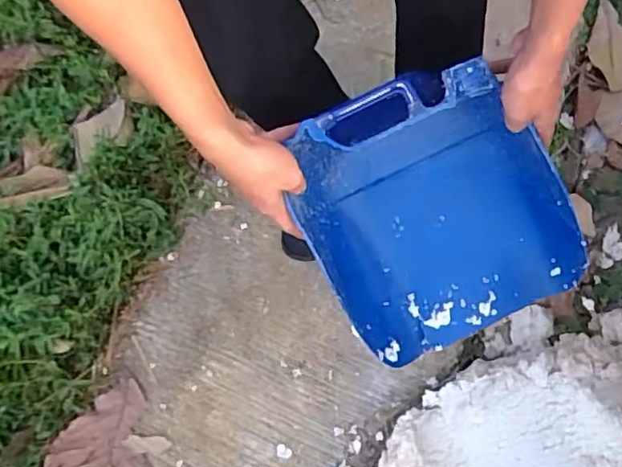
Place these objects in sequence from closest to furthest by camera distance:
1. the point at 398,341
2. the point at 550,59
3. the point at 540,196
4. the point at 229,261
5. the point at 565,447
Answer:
1. the point at 550,59
2. the point at 540,196
3. the point at 398,341
4. the point at 565,447
5. the point at 229,261

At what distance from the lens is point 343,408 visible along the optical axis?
1.082 m

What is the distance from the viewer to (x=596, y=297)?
1043mm

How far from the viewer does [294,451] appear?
1.085 meters

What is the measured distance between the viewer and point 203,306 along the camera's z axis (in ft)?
3.881

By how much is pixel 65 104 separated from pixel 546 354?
40.17 inches

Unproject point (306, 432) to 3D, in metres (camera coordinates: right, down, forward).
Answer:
(0.002, 0.344, 1.088)

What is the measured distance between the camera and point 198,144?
0.551 meters

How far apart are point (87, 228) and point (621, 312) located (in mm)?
965

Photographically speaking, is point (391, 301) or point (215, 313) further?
point (215, 313)

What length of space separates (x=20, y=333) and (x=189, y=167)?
1.298ft

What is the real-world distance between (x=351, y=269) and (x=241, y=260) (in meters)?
0.462

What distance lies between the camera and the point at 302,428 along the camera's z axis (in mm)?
1091

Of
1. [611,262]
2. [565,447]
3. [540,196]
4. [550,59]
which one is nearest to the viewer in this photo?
[550,59]

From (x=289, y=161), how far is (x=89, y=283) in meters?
0.708

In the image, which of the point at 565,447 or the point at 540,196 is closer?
the point at 540,196

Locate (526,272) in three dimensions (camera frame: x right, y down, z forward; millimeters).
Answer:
(278, 51, 747)

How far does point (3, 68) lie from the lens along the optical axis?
1.356m

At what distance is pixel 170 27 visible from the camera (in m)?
0.503

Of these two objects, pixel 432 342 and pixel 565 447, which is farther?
pixel 565 447

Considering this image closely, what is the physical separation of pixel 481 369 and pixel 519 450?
0.142 meters

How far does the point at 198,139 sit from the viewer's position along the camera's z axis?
0.546 m

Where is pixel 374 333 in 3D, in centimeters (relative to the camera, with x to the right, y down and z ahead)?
(8.3, 12.5, 76.0)
